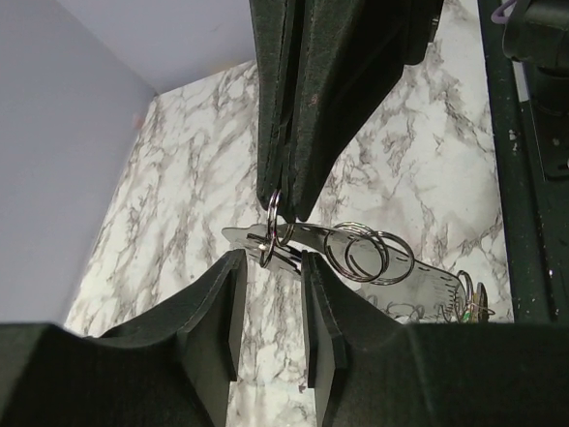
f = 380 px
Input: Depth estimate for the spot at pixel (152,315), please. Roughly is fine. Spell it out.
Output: Nine centimetres.
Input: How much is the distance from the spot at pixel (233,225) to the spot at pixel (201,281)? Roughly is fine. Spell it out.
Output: Forty-seven centimetres.
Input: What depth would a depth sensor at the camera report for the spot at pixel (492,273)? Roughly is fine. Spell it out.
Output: Thirty-seven centimetres.
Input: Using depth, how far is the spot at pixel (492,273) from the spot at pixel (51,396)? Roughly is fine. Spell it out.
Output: Forty centimetres.
